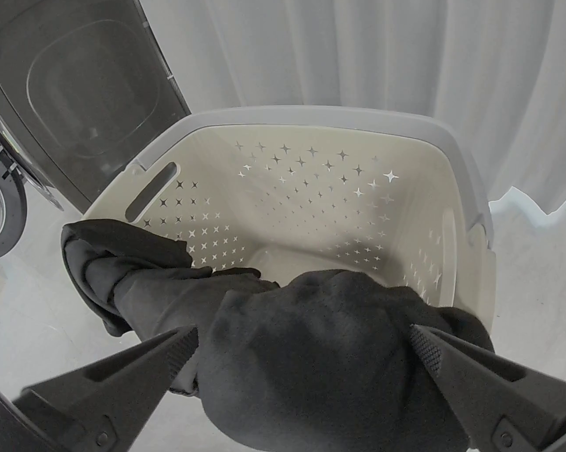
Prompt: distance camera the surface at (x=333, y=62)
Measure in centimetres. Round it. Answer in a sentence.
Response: The surface at (x=333, y=62) sits 38 cm from the camera.

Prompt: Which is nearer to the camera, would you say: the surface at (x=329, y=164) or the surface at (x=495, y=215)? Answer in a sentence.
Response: From the camera's viewpoint, the closer of the surface at (x=329, y=164) and the surface at (x=495, y=215) is the surface at (x=329, y=164).

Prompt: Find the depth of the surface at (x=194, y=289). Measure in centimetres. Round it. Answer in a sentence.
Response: The range from the camera to the surface at (x=194, y=289) is 17 cm.

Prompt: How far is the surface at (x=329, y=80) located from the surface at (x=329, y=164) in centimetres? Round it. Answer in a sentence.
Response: The surface at (x=329, y=164) lies at a distance from the surface at (x=329, y=80) of about 26 cm.

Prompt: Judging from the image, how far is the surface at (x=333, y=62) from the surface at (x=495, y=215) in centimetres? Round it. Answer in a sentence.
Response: The direct distance between the surface at (x=333, y=62) and the surface at (x=495, y=215) works out to 58 cm.

